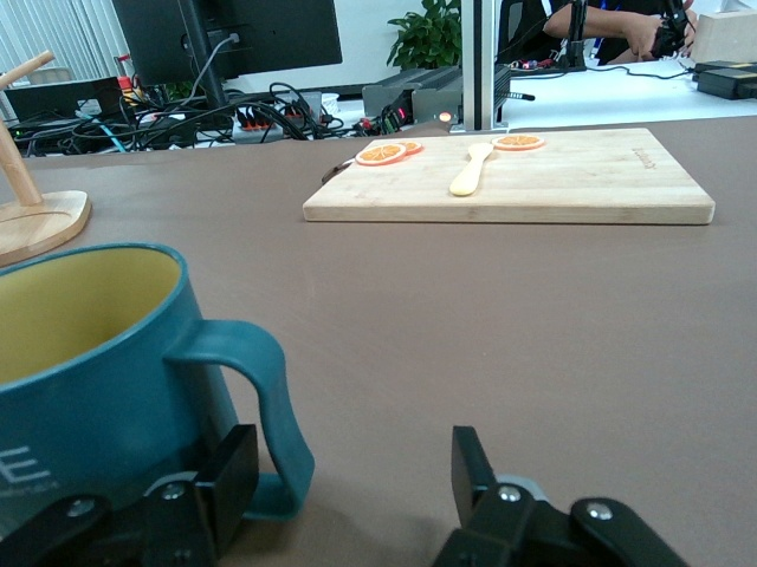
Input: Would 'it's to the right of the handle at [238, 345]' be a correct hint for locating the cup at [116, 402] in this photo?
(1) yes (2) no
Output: (2)
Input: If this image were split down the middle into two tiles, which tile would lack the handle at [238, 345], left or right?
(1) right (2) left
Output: (1)
